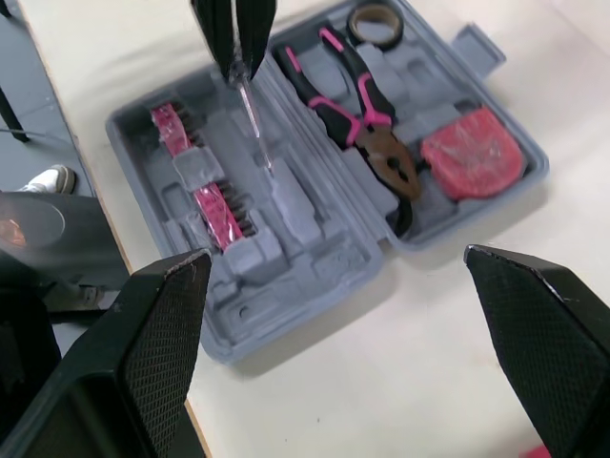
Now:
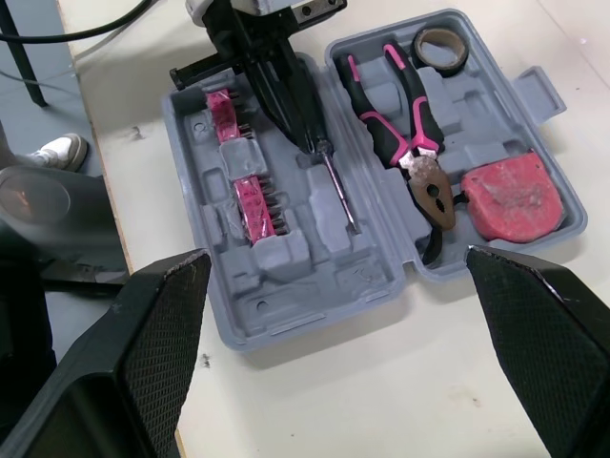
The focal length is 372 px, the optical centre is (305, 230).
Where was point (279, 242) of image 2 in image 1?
[249, 244]
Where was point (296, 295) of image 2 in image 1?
[276, 293]
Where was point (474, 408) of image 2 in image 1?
[475, 371]
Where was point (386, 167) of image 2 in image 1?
[343, 149]
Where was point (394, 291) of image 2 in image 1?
[372, 270]
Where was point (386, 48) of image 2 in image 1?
[322, 33]
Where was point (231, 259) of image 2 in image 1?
hidden
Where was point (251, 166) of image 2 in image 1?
[207, 174]
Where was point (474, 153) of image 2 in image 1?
[427, 119]
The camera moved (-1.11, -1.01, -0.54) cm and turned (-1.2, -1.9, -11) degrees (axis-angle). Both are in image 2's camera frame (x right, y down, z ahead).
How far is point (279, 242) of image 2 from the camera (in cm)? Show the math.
Same point in image 1: (249, 244)
Lens distortion: small
Corrected for the turn = (249, 244) rotated by (1.2, 1.9, 11) degrees = (261, 226)
Disparity in x = 261 - 279 = -18 px
Pixels from centre = 261 - 305 = -44 px
Depth = (focal length * move right - pixels from centre * move ahead) / disparity = (372 * (-1.11) - (-44) * (-0.54)) / (-18) = (-412.92 - 23.76) / (-18) = -436.68 / (-18) = 24.3 cm
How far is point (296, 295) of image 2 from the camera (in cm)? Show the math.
Same point in image 1: (276, 293)
Lens distortion: small
Corrected for the turn = (276, 293) rotated by (1.2, 1.9, 11) degrees = (278, 279)
Disparity in x = 278 - 296 = -18 px
Pixels from centre = 278 - 305 = -27 px
Depth = (focal length * move right - pixels from centre * move ahead) / disparity = (372 * (-1.11) - (-27) * (-0.54)) / (-18) = (-412.92 - 14.58) / (-18) = -427.5 / (-18) = 23.8 cm
